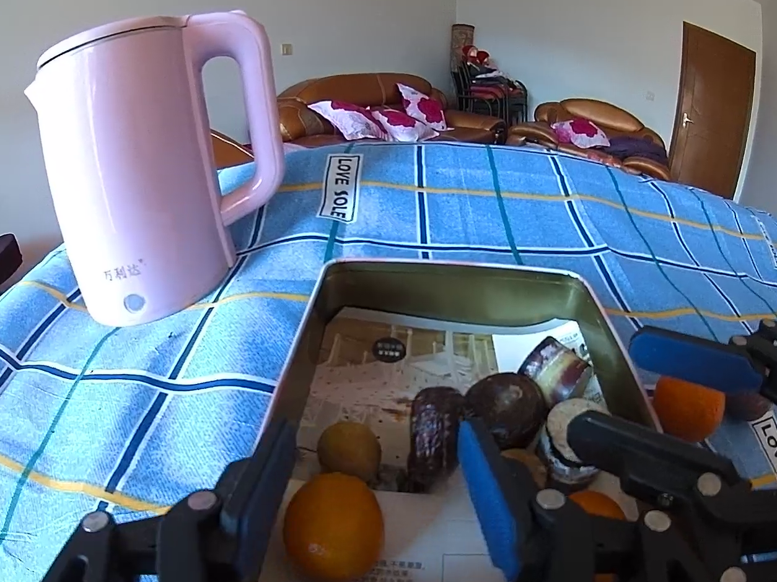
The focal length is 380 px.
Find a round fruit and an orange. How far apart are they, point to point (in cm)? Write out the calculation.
Round fruit: pixel (349, 447), depth ~ 14.1 cm
Orange: pixel (332, 523), depth ~ 10.8 cm
Gap across the image ~ 1.6 cm
Depth gap = 14.1 - 10.8 = 3.3 cm
Distance = sqrt(gap across the image**2 + depth gap**2) = sqrt(1.6**2 + 3.3**2) = 3.7 cm
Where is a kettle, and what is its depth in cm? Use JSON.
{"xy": [143, 213], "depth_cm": 21.0}
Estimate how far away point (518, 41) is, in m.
3.040
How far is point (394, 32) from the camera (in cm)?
269.4
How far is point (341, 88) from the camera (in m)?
2.310
